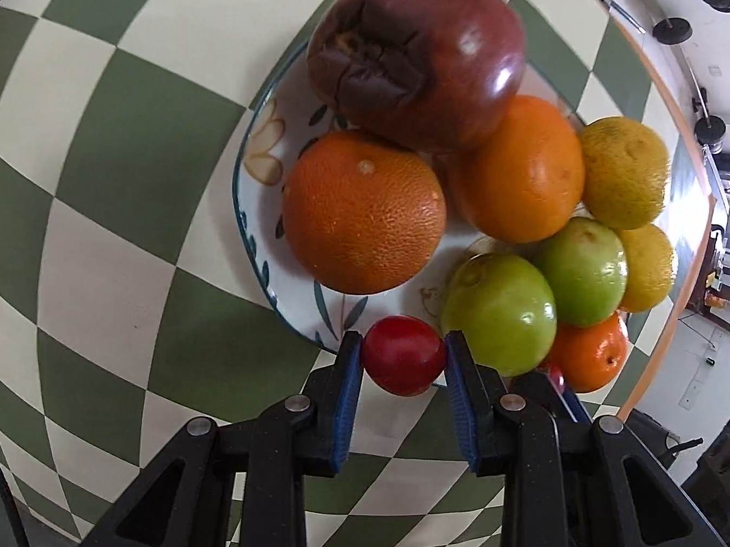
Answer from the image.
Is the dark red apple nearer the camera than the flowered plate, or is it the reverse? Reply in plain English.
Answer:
The dark red apple, it seems.
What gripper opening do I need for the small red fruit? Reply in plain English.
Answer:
Around 3.0 cm, I'd say.
